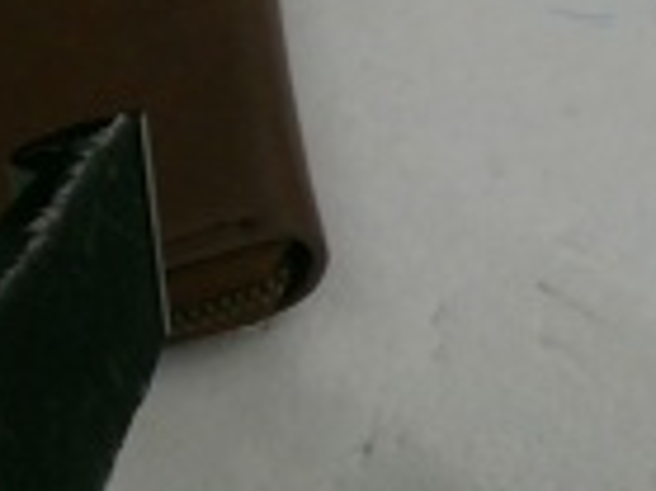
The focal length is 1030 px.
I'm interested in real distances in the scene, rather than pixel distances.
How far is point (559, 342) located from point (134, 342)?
8.8cm

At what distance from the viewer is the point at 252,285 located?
15.8 centimetres

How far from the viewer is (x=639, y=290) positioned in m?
0.18

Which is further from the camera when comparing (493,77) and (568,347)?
(493,77)

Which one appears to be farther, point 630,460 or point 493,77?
point 493,77

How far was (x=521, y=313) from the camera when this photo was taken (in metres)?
0.17

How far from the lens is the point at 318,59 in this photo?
20.9 cm

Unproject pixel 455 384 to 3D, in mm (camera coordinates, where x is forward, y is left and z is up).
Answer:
(166, -21, -23)

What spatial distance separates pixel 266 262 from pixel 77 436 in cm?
6.8

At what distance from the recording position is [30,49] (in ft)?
0.56

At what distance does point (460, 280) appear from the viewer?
7.00 inches

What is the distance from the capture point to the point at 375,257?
18.1cm

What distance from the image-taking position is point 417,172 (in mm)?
192

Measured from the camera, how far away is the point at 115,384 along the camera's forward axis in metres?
0.10

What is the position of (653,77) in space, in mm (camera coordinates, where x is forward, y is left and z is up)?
(206, -67, 35)

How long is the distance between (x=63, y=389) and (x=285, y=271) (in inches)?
2.91

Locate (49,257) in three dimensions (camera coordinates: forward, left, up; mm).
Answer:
(86, 23, -1)

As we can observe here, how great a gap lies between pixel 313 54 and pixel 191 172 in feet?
0.21

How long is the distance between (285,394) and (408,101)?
0.222ft
